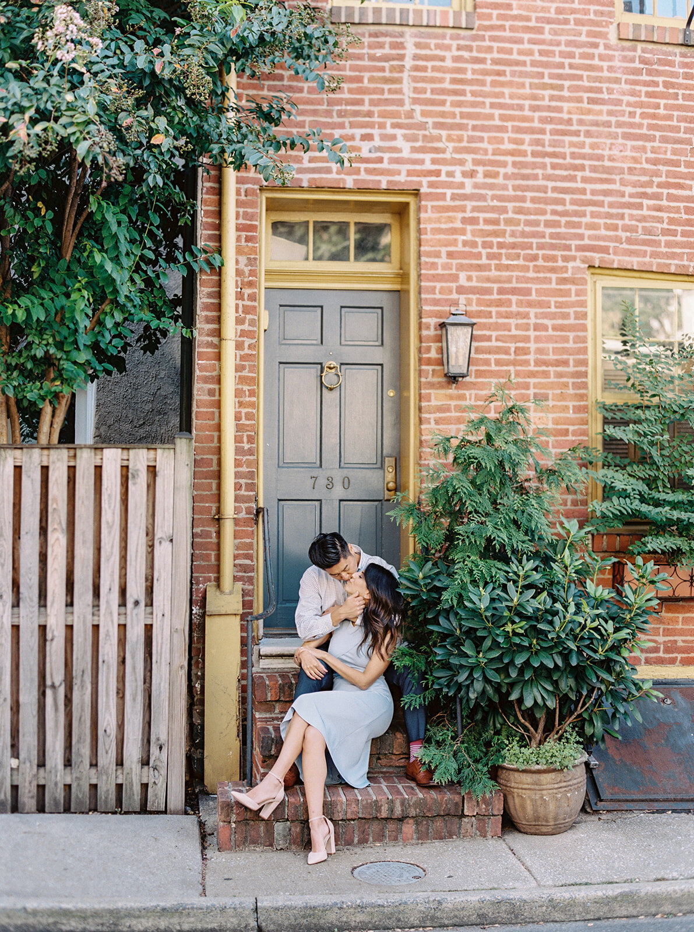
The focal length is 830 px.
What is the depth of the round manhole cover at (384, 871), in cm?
399.2
